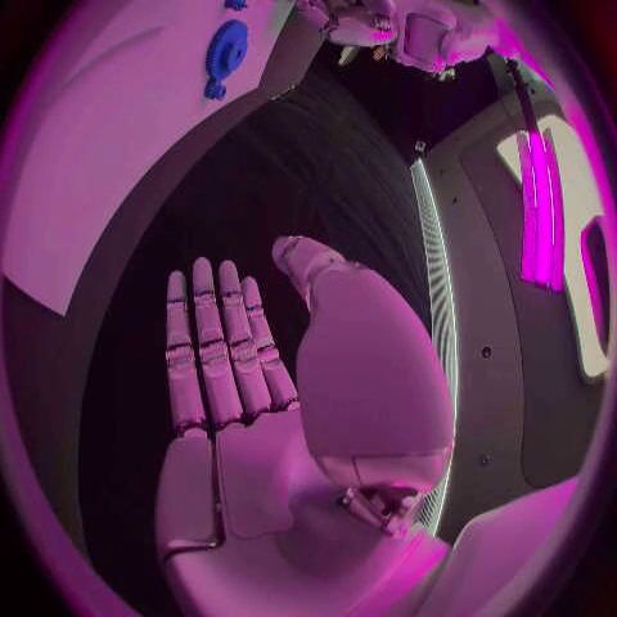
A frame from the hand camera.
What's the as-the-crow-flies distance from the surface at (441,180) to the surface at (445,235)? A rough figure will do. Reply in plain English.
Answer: The surface at (441,180) and the surface at (445,235) are 68 cm apart.
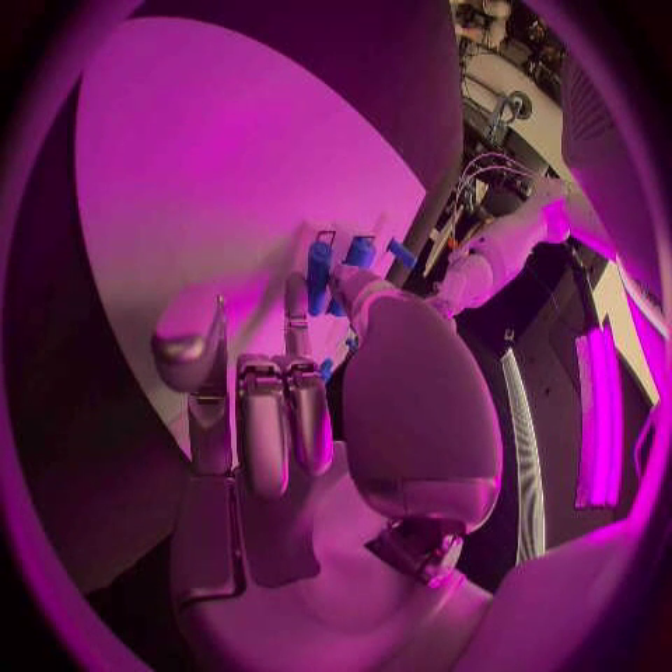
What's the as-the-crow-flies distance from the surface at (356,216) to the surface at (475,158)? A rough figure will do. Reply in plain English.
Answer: The surface at (356,216) and the surface at (475,158) are 59 cm apart.
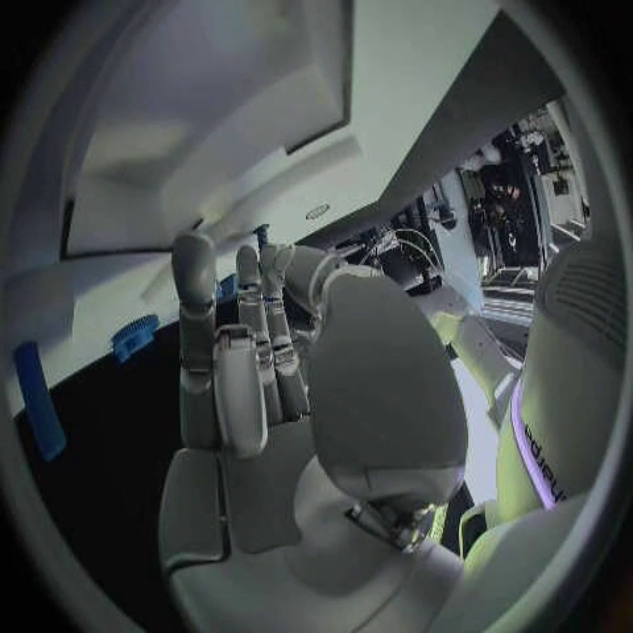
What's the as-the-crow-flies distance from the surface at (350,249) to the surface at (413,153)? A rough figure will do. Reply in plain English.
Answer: The surface at (350,249) and the surface at (413,153) are 138 cm apart.
